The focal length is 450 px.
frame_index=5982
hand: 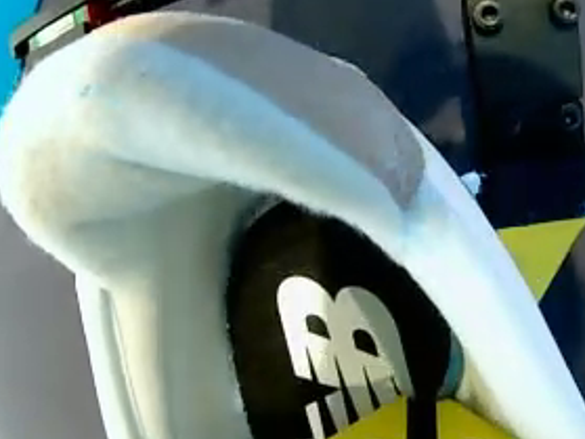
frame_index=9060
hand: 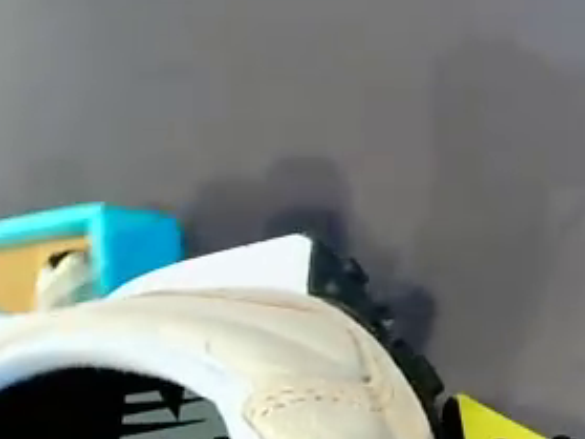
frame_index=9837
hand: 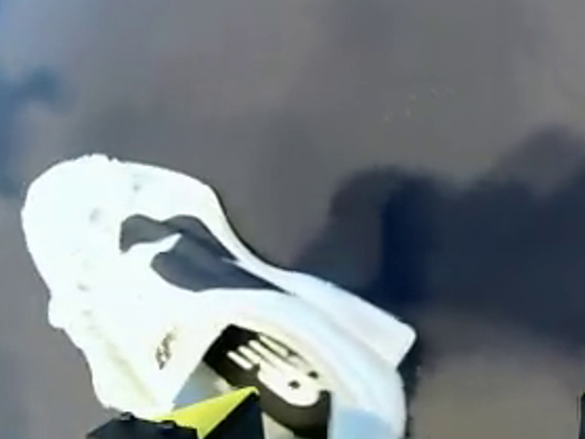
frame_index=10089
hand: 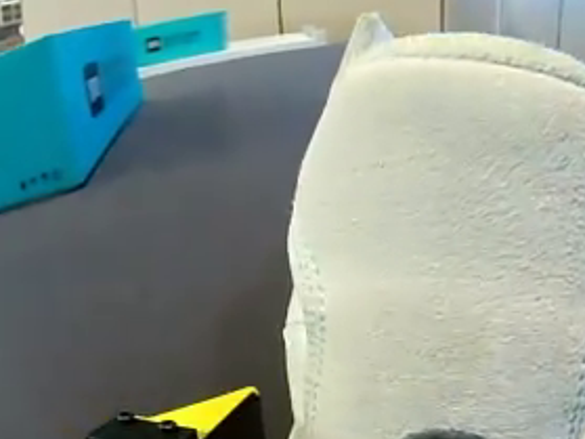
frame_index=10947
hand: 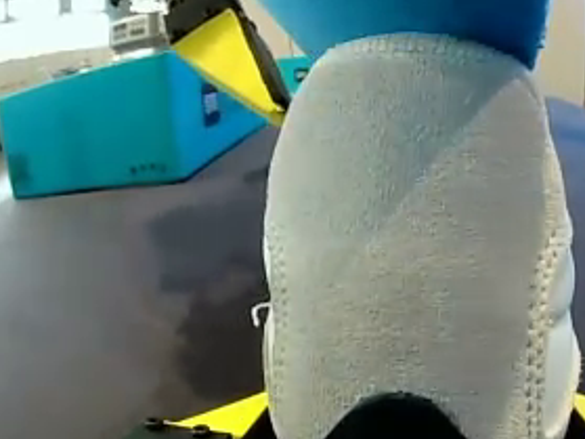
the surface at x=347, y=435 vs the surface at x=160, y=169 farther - the surface at x=160, y=169
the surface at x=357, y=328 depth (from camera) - 7.0 centimeters
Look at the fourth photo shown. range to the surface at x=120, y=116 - 54.5 centimeters
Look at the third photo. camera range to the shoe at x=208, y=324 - 18.2 centimeters
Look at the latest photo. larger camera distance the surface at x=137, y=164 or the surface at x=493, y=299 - the surface at x=137, y=164
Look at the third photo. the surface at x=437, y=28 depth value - 24.9 centimeters
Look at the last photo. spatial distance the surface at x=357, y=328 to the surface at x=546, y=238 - 3.4 centimeters
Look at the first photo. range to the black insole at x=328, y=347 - 10.4 centimeters
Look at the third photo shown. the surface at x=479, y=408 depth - 23.4 centimeters
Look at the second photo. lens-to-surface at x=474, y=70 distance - 37.2 centimeters
